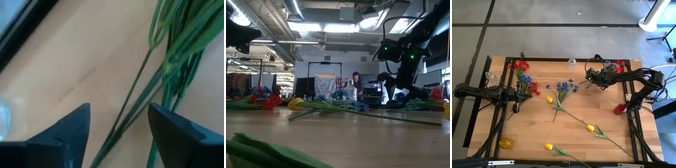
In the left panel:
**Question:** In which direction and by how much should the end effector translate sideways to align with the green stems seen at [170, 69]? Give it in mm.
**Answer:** right by 37 millimeters

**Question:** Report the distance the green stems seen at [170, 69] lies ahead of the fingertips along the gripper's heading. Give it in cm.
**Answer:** 1.5 centimeters

